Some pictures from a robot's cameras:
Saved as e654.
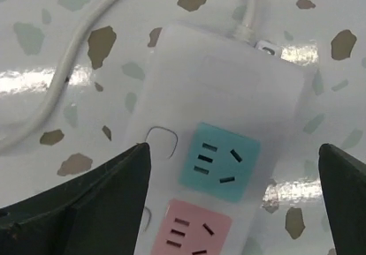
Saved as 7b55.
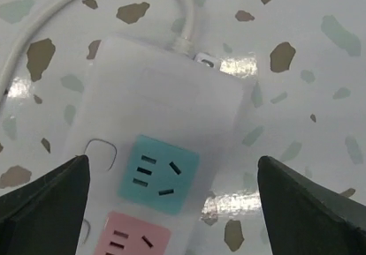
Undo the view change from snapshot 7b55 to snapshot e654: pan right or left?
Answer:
right
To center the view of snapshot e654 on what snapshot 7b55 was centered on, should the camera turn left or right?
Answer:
right
